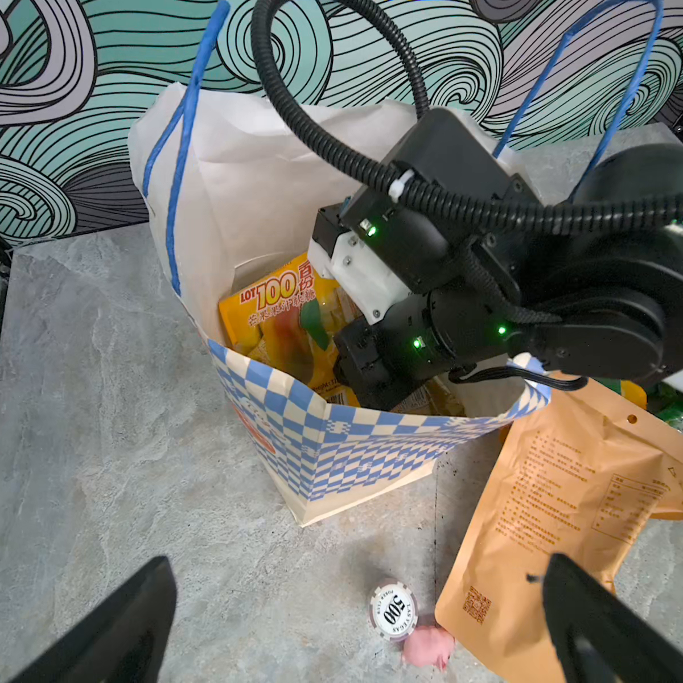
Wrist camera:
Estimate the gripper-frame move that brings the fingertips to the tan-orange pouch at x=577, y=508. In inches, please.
7.7 right, 7.1 down and 7.1 forward
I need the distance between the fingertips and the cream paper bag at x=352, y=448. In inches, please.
5.6
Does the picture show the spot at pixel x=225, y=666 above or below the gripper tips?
Below.
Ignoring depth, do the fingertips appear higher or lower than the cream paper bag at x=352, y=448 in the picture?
Lower.
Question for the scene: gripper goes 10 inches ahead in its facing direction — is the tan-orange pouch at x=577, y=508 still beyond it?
No.
